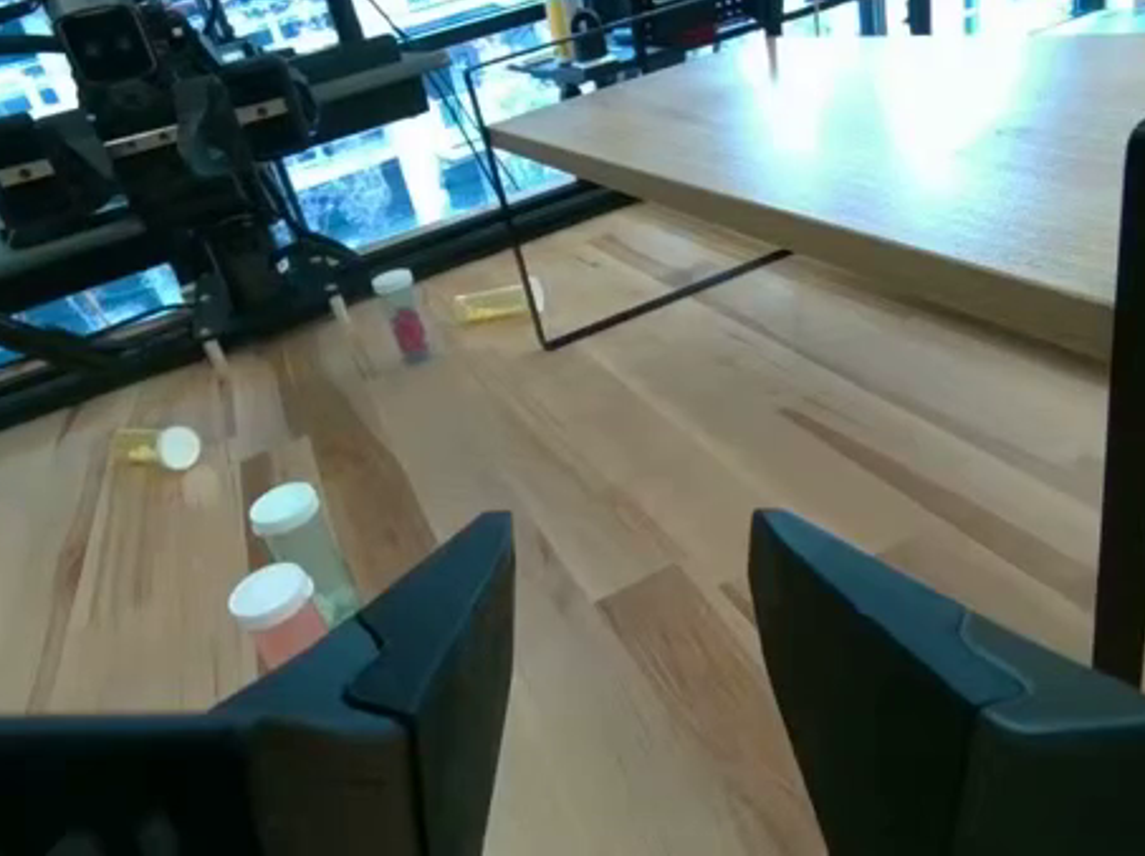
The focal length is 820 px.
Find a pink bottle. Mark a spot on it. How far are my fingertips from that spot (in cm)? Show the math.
Where the fingertips would meet: at (645, 543), depth ≈ 10.9 cm
Pink bottle: at (274, 599), depth ≈ 27.1 cm
Ahead = object depth − fingertip depth = 27.1 − 10.9 = 16.2 cm
Right of the fingertips ≈ -10.8 cm
Down from the fingertips ≈ 4.6 cm
Straight-line distance = √(ahead² + right² + down²) = √(16.2² + (-10.8)² + 4.6²) = 20.0 cm
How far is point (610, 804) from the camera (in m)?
0.247
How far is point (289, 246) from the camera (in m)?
0.706
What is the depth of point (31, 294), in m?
0.936
